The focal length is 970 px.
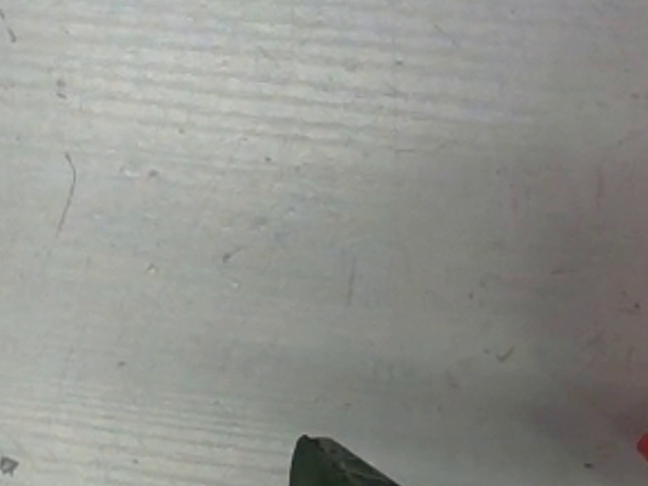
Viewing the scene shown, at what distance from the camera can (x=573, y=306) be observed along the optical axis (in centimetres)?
21.7

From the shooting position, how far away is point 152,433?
0.741 ft

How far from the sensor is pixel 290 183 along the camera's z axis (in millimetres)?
220

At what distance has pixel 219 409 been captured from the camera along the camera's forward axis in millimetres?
224

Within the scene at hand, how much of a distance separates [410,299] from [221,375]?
4.6 cm

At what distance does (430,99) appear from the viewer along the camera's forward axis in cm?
21.7

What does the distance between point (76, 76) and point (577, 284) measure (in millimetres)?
119

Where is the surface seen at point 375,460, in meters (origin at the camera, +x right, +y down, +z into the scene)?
(0.011, 0.049, 0.222)

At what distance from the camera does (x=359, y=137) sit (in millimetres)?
218

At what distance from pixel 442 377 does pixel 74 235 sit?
0.294 feet

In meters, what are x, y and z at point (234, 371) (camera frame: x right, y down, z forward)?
(-0.021, 0.029, 0.223)

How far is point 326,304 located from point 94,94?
0.072m

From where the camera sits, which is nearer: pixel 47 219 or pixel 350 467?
pixel 350 467

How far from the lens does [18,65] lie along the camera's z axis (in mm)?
223

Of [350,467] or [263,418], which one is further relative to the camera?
[263,418]

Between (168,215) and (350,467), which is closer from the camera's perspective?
(350,467)

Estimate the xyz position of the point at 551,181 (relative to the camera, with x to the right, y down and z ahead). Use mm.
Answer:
(45, -12, 216)

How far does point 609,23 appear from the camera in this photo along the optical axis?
0.213m

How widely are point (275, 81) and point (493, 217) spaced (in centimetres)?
5.5

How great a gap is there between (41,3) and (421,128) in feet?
0.298

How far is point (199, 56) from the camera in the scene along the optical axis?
220 millimetres
